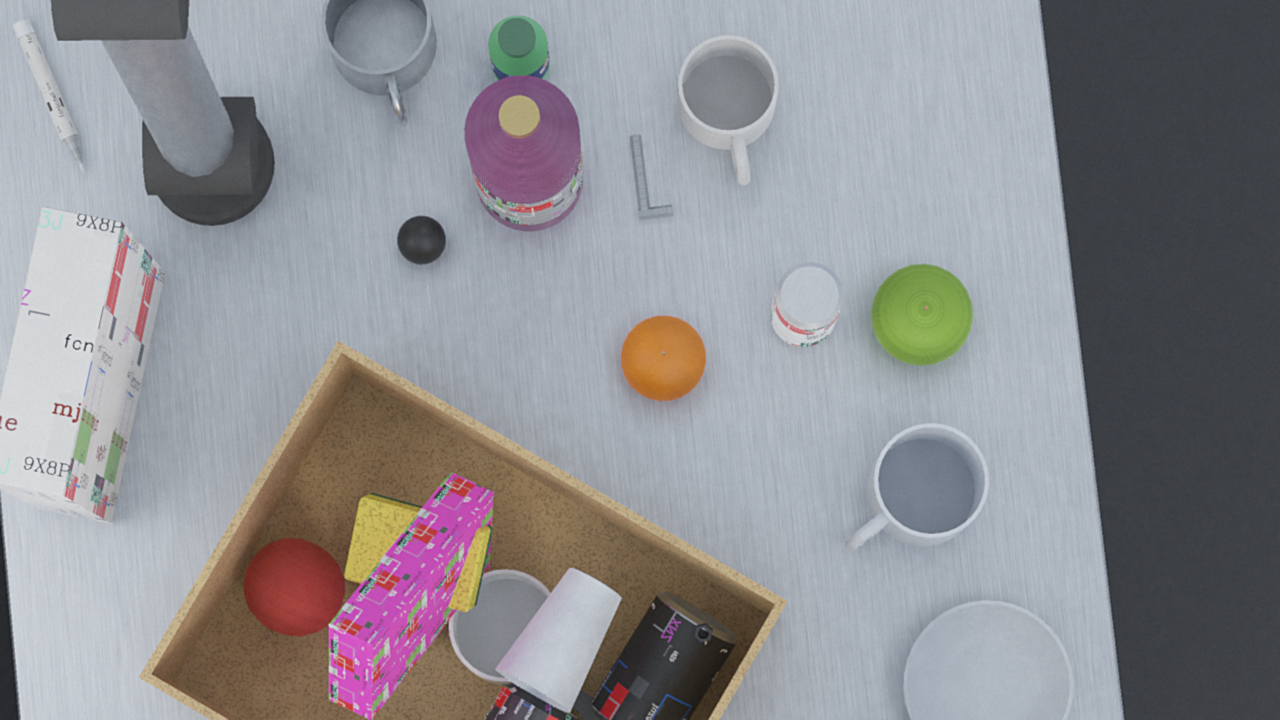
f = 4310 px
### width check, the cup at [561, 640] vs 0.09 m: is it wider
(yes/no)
no

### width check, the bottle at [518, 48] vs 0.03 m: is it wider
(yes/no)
yes

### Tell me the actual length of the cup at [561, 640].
0.10 m

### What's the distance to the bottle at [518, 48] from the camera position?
3.40 m

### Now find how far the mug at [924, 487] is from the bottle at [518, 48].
0.48 m

